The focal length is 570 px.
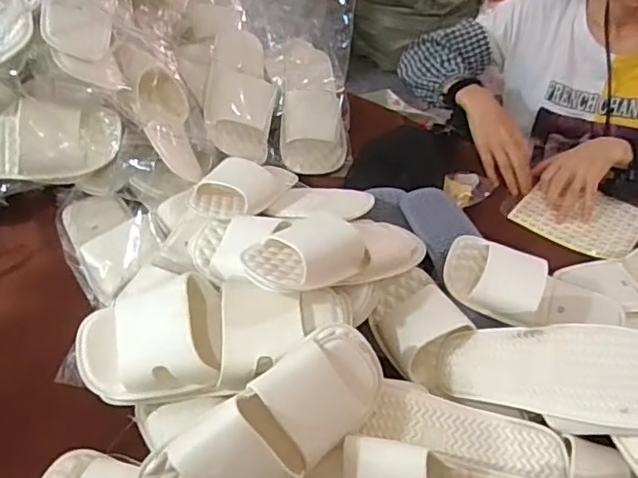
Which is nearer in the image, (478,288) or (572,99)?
(478,288)

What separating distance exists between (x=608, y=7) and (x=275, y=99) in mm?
600

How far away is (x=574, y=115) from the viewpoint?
1034mm

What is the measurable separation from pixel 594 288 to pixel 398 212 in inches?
10.79

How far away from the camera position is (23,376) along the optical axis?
662mm

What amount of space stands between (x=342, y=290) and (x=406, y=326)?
83mm

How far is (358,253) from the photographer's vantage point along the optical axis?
0.61m

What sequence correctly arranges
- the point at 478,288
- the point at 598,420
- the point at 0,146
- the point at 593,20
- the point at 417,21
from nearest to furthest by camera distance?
the point at 598,420 → the point at 478,288 → the point at 0,146 → the point at 593,20 → the point at 417,21

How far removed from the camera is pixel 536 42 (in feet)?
3.40

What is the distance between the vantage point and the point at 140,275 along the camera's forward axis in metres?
0.69

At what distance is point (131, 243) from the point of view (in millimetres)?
746

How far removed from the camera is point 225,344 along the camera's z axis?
1.873 feet

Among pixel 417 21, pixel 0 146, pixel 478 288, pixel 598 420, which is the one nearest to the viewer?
pixel 598 420

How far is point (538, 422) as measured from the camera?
581 millimetres

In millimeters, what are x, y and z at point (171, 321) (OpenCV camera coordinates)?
(-145, 81, 557)

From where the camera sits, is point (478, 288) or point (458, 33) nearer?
point (478, 288)

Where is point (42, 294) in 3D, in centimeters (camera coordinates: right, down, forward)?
(-35.5, 7.1, 73.0)

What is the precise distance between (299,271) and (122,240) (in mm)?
285

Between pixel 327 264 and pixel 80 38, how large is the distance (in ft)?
1.48

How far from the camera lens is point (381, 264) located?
0.65 m

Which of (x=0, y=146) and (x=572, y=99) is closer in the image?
(x=0, y=146)

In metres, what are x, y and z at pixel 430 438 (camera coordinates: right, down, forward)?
(0.111, 0.199, 0.566)

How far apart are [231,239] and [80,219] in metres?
0.28
